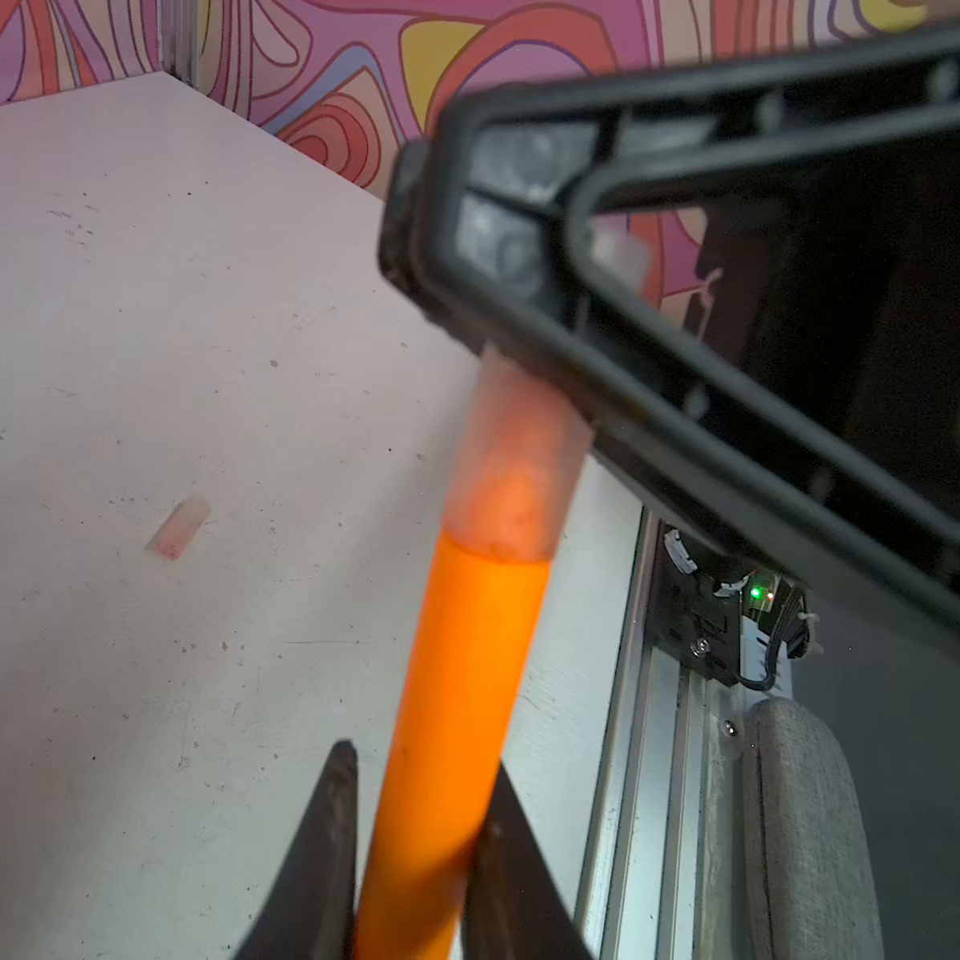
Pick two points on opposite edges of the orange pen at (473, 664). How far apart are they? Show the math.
Actual size ≈ 1.4 cm
Edge pixels: (412, 649), (522, 677)
Size in the image = √((522 - 412)² + (677 - 649)²) = 114 px
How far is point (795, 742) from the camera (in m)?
0.326
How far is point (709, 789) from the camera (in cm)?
32.9
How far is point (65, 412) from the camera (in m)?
0.345
